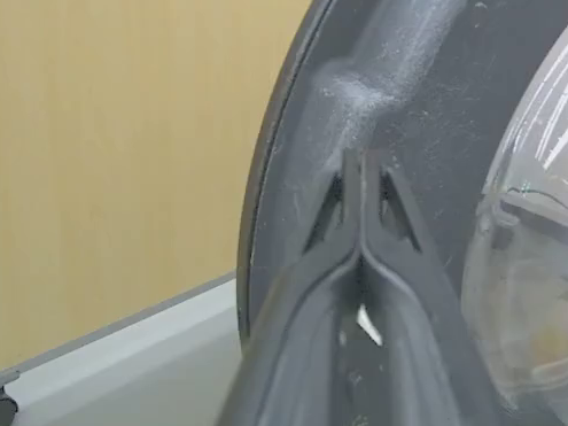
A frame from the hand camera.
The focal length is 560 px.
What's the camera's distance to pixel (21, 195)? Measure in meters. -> Maybe 0.705 meters.
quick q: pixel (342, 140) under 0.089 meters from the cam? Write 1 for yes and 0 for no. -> 0
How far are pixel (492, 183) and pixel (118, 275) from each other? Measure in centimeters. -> Close to 69.3 centimeters.
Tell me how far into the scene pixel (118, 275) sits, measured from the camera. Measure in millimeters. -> Approximately 839 millimeters.
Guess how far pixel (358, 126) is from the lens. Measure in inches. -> 7.7 inches.
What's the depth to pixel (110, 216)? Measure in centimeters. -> About 79.1 centimeters from the camera.
